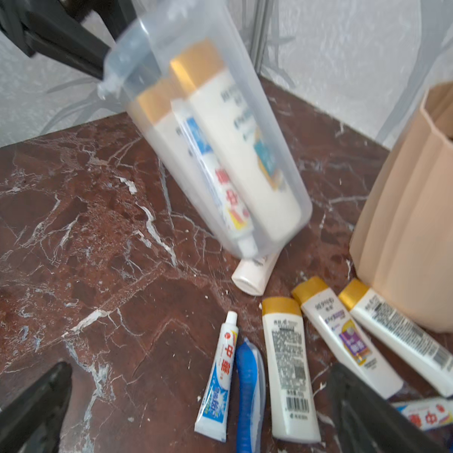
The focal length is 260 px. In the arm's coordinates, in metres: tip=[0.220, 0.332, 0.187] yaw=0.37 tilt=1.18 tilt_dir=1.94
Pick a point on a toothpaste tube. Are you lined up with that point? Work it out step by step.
Toothpaste tube: pixel (211, 423)
Where the gripper would land if lowered vertically: (197, 426)
Error right in the picture ≈ 0.012 m
Error up in the picture ≈ 0.002 m
Picture right, in the arm's axes = (cos(yaw), sin(yaw)) = (cos(0.37), sin(0.37)) = (0.932, 0.362)
Picture up, in the arm's axes = (-sin(yaw), cos(yaw)) = (-0.362, 0.932)
Move = error right × picture right + error up × picture up = 0.012 × (0.932, 0.362) + 0.002 × (-0.362, 0.932) = (0.010, 0.006) m
New position = tip + move = (0.220, 0.332) + (0.010, 0.006) = (0.230, 0.338) m
Distance to move = √(0.010² + 0.006²) = 0.012 m
Lined up (within 0.02 m)? 0.012 < 0.02, so yes
